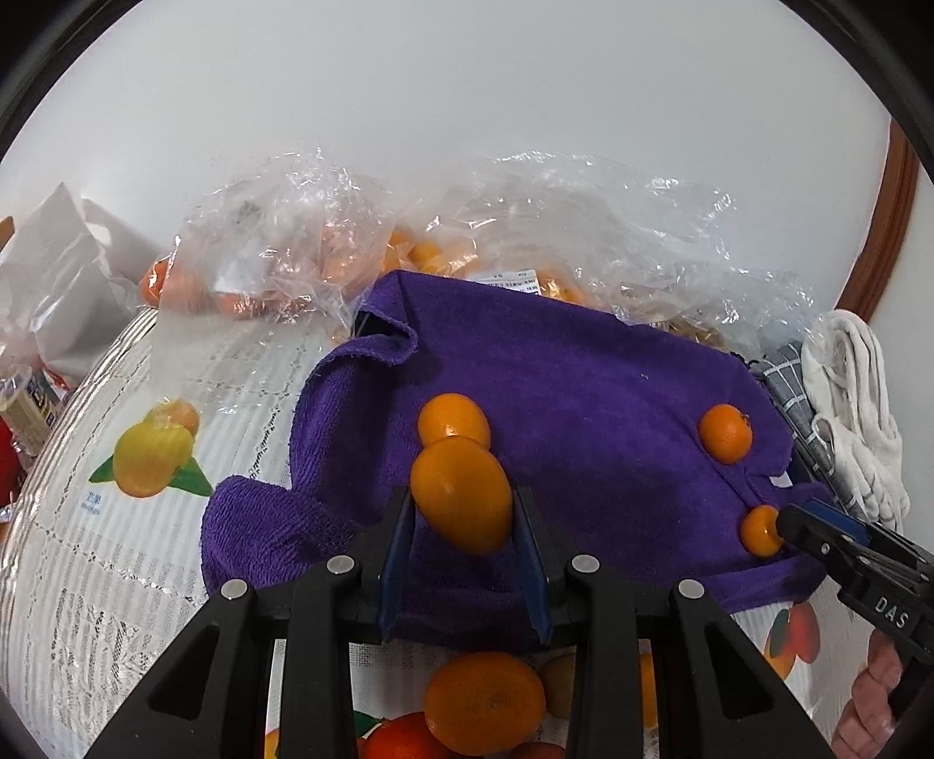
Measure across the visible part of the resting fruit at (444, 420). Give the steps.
Physical size ≈ 3.2 cm
Edges: (417, 420), (488, 422)
Apparent size = sqrt((488 - 417)^2 + (422 - 420)^2) = 71 px
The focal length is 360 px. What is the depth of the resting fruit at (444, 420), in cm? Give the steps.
Distance from the camera = focal length * physical size / apparent size = 360 * 3.2 / 71 = 16.2 cm
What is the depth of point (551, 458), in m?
0.18
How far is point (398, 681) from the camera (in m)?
0.10
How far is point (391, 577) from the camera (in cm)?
7.7
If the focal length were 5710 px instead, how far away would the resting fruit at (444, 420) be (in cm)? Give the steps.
Distance from the camera = focal length * physical size / apparent size = 5710 * 3.2 / 71 = 257.4 cm
